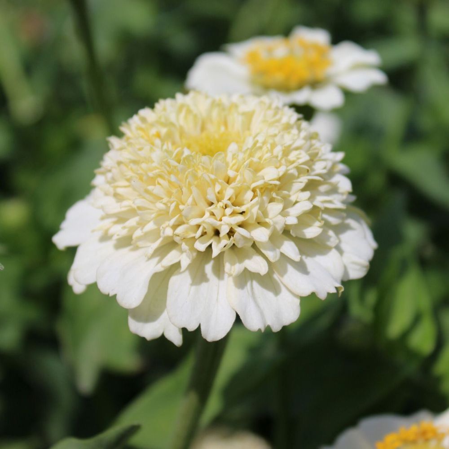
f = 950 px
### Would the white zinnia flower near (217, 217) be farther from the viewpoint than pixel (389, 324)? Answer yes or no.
No.

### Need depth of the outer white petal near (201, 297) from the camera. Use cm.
21.0 centimetres.

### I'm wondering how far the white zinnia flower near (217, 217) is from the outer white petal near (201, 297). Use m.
0.018 metres.

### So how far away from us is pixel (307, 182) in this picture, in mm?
223 millimetres.

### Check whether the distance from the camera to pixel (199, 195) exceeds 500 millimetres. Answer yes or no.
No.

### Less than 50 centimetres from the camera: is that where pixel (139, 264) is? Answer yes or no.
Yes.

